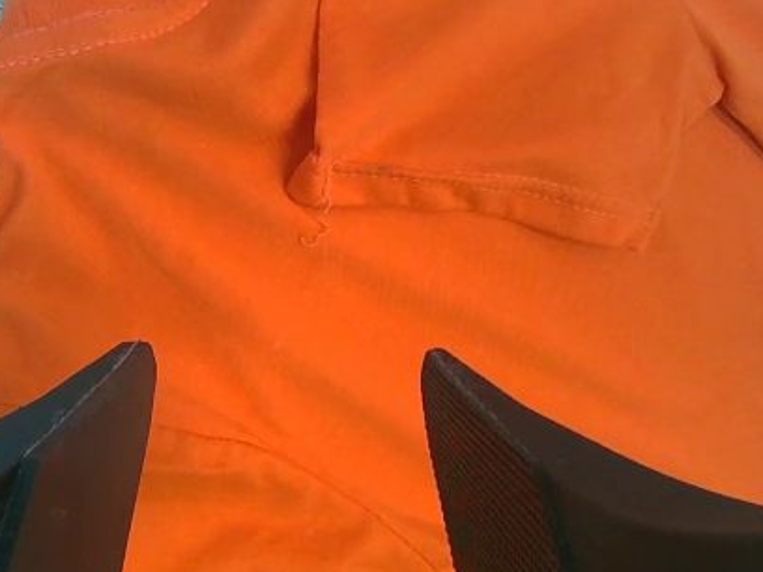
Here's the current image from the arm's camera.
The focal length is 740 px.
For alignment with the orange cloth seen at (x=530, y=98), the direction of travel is right.
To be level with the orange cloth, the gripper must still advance 0.131 m.
